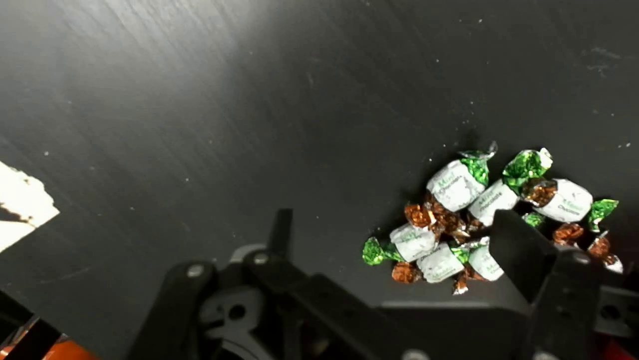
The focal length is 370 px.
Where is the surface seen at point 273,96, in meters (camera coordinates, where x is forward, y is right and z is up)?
(0.175, -0.023, 0.041)

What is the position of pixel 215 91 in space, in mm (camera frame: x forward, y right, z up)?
(175, -51, 43)

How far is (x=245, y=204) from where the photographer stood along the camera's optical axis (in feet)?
0.672

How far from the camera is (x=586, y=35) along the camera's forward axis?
15.7cm

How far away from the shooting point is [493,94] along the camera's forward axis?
17.0 cm

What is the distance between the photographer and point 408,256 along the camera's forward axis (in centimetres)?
20.3

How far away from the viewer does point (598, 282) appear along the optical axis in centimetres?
10.0

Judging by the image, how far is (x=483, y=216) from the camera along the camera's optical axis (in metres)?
0.189

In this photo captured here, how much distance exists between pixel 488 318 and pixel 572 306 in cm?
1.9

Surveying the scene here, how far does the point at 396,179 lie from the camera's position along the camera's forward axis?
194 millimetres

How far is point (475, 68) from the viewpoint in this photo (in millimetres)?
165

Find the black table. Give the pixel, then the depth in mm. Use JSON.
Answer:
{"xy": [199, 150], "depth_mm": 190}

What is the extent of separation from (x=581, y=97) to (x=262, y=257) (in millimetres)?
162

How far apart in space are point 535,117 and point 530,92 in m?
0.013

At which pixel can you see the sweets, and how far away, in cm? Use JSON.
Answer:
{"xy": [456, 186], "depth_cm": 17.7}

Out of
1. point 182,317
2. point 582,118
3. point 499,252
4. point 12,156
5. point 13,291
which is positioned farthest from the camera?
point 13,291

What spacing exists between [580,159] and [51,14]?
0.257 meters

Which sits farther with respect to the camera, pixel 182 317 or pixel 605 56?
pixel 605 56

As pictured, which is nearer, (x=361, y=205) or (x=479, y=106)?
(x=479, y=106)
